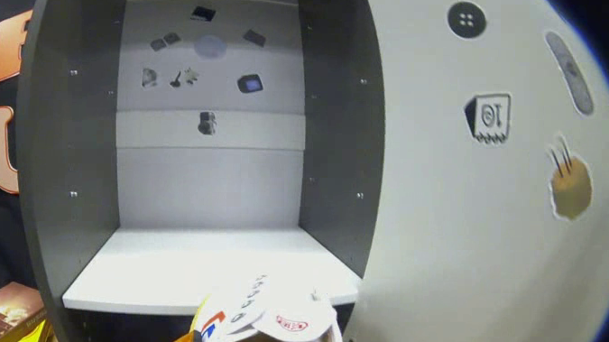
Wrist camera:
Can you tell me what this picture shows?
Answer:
A wrist or gripper camera looks into an open cabinet with dark sides, a white shelf and small stickers on its back panel and on the pale surface to the right, with a white gripper at the bottom.
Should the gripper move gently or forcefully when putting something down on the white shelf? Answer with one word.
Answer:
Gently
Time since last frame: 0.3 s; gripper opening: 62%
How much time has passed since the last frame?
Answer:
It has been 0.3 s since the last frame.
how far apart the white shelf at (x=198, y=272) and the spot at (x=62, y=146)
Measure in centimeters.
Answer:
22.5
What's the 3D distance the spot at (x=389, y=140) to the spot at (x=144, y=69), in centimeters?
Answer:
43.0
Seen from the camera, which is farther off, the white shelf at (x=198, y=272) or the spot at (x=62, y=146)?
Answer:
white shelf
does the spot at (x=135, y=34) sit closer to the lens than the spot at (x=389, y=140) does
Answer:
No.
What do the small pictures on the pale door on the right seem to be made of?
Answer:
Paper or vinyl stickers
